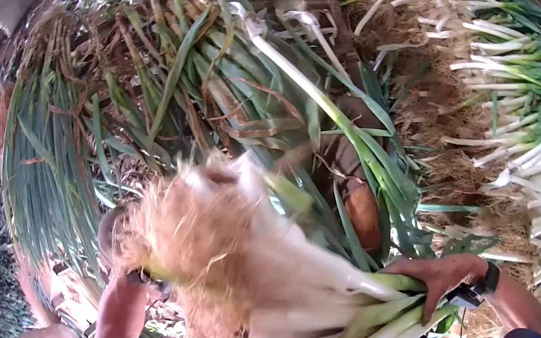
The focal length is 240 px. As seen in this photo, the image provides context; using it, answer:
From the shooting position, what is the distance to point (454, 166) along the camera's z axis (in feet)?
2.07

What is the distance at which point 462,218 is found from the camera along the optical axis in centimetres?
63.4

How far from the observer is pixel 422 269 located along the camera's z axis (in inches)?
11.26

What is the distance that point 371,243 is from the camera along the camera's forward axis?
0.43 metres

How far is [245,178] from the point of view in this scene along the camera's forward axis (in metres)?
0.19

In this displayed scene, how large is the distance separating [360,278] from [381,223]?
0.858 feet

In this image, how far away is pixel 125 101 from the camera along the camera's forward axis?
1.845ft

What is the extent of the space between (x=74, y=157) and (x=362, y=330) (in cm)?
73.4

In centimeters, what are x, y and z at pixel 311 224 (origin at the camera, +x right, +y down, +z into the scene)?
(7.8, 10.6, 43.9)

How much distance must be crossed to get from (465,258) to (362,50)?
0.92 m

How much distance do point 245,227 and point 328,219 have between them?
329mm

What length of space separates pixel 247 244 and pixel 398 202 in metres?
0.37

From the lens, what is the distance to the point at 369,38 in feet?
2.85

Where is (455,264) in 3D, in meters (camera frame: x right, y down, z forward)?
(0.294, 0.144, 0.263)

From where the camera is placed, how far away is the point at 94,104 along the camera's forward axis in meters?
0.51

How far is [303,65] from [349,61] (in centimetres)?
15.1

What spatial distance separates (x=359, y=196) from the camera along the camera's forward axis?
1.460 feet

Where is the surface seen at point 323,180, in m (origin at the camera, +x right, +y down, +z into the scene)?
(0.113, 0.025, 0.499)
